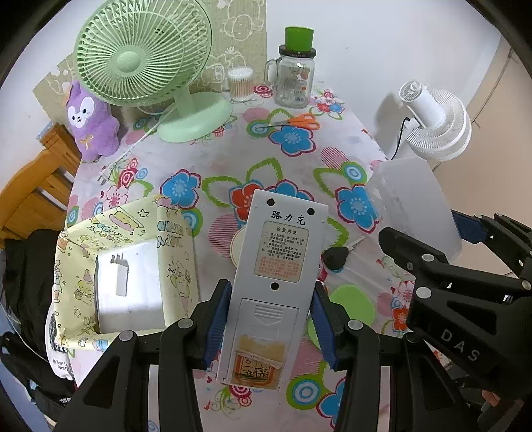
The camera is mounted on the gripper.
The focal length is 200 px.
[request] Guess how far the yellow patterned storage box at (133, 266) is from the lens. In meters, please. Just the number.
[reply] 0.254
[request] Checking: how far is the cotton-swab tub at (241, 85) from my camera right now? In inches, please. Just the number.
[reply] 14.2
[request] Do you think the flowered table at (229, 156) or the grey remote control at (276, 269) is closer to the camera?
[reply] grey remote control
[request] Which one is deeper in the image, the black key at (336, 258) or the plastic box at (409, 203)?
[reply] black key
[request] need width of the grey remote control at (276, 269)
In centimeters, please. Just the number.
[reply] 4.3
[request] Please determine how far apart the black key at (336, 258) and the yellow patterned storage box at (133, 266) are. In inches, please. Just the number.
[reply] 11.5
